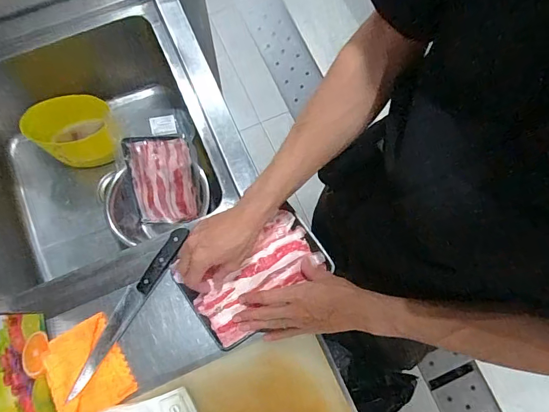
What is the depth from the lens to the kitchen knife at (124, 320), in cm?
57.3
